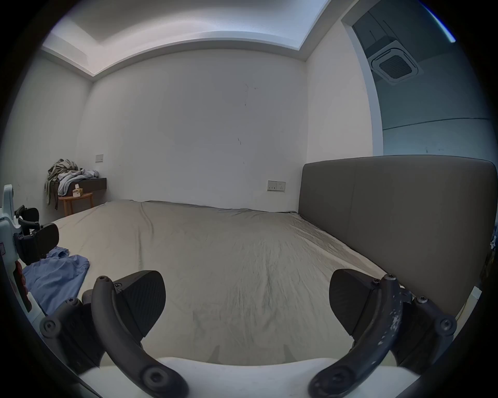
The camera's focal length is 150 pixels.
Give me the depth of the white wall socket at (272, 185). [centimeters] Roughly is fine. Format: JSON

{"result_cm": 141}

